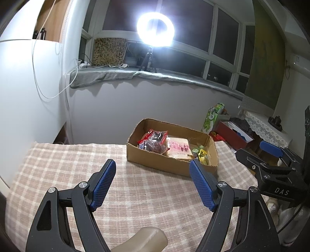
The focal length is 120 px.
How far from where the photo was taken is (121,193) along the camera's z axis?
23.9 centimetres

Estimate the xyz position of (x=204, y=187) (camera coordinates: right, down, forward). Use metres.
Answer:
(0.040, 0.046, 0.079)

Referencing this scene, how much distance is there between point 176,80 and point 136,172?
25.07 inches

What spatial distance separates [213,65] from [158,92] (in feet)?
4.535

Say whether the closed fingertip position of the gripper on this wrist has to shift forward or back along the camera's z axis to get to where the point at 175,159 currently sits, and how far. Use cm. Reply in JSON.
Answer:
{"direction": "forward", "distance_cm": 14.7}

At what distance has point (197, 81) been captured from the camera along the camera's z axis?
2.641 feet

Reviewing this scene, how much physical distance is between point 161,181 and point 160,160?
0.177 ft

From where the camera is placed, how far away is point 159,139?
36.7 centimetres

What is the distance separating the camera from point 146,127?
1.461 ft

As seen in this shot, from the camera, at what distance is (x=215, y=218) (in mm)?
45

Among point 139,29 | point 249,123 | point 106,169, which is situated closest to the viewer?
point 106,169

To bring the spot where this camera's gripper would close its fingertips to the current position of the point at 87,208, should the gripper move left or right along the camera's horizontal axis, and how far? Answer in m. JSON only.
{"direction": "left", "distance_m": 0.039}

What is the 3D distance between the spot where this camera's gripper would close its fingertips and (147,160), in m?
0.180

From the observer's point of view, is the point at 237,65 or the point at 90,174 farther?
the point at 237,65

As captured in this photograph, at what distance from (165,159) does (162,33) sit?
0.804m

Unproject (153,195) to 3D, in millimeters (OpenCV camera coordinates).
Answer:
(2, 154, 247)

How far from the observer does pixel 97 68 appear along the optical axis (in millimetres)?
738

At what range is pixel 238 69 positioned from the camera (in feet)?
5.048

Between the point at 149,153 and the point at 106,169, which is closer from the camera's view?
the point at 106,169

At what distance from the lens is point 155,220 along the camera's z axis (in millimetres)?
193

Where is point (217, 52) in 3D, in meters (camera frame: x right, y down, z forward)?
(0.996, -1.187, 1.360)

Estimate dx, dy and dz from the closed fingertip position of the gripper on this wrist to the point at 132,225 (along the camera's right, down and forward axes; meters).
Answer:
(-0.040, 0.153, 0.044)

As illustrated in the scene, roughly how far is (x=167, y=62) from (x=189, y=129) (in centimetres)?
125.4

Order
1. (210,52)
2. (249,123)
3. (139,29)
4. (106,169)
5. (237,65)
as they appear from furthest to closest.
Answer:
(237,65), (210,52), (249,123), (139,29), (106,169)

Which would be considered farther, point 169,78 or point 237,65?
point 237,65

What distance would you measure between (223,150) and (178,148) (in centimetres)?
24.6

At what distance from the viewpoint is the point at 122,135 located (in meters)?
0.832
